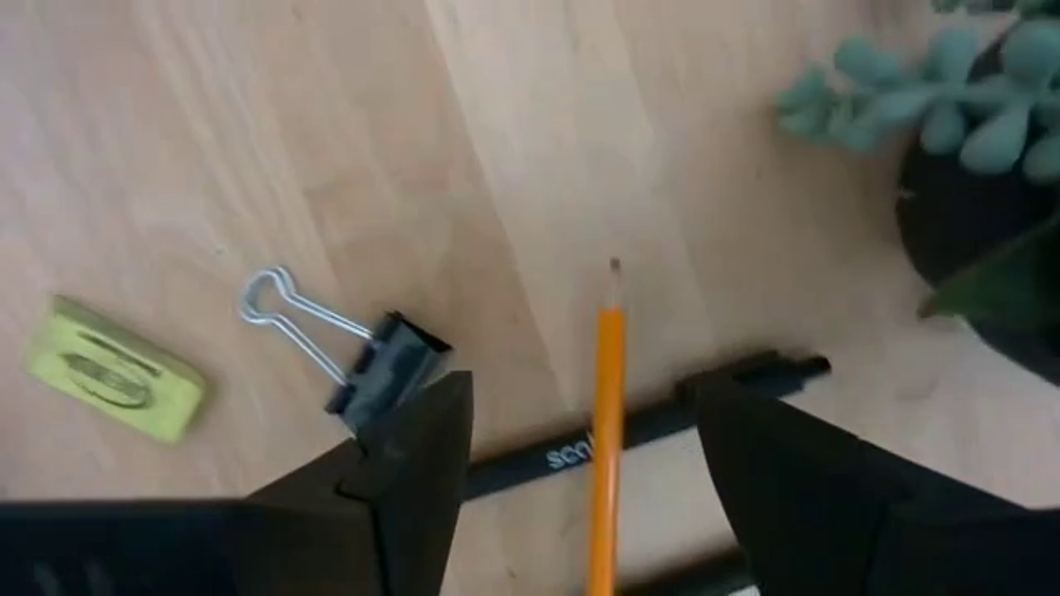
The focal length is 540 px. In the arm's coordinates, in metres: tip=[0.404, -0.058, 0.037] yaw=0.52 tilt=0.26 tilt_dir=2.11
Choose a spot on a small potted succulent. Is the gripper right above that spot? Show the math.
Small potted succulent: at (994, 149)
Spot straight below the gripper: (570, 350)
Offset right in the image ≈ 0.070 m
Offset up in the image ≈ 0.046 m
Image right, in the arm's axes = (cos(yaw), sin(yaw)) = (cos(0.52), sin(0.52)) = (0.868, 0.497)
Image up, in the arm's axes = (-sin(yaw), cos(yaw)) = (-0.497, 0.868)
Move = offset right * image right + offset up * image up = 0.070 * (0.868, 0.497) + 0.046 * (-0.497, 0.868) = (0.038, 0.075) m
New position = tip + move = (0.404, -0.058) + (0.038, 0.075) = (0.442, 0.017) m
Length of the move = sqrt(0.038^2 + 0.075^2) = 0.084 m
Lined up (within 0.02 m)? 0.084 >= 0.02, so no
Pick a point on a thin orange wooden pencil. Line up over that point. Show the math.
Thin orange wooden pencil: at (607, 434)
Spot straight below the gripper: (570, 350)
Offset right in the image ≈ 0.008 m
Offset up in the image ≈ -0.020 m
Image right, in the arm's axes = (cos(yaw), sin(yaw)) = (cos(0.52), sin(0.52)) = (0.868, 0.497)
Image up, in the arm's axes = (-sin(yaw), cos(yaw)) = (-0.497, 0.868)
Move = offset right * image right + offset up * image up = 0.008 * (0.868, 0.497) + (-0.020) * (-0.497, 0.868) = (0.017, -0.013) m
New position = tip + move = (0.404, -0.058) + (0.017, -0.013) = (0.421, -0.071) m
Length of the move = sqrt(0.017^2 + (-0.013)^2) = 0.021 m
Lined up before moving (within 0.02 m)? 0.021 >= 0.02, so no
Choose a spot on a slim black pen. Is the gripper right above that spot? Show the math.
Slim black pen: at (663, 421)
Spot straight below the gripper: (570, 350)
Offset right in the image ≈ 0.026 m
Offset up in the image ≈ -0.019 m
Image right, in the arm's axes = (cos(yaw), sin(yaw)) = (cos(0.52), sin(0.52)) = (0.868, 0.497)
Image up, in the arm's axes = (-sin(yaw), cos(yaw)) = (-0.497, 0.868)
Move = offset right * image right + offset up * image up = 0.026 * (0.868, 0.497) + (-0.019) * (-0.497, 0.868) = (0.032, -0.004) m
New position = tip + move = (0.404, -0.058) + (0.032, -0.004) = (0.436, -0.062) m
Length of the move = sqrt(0.032^2 + (-0.004)^2) = 0.032 m
Lined up (within 0.02 m)? 0.032 >= 0.02, so no
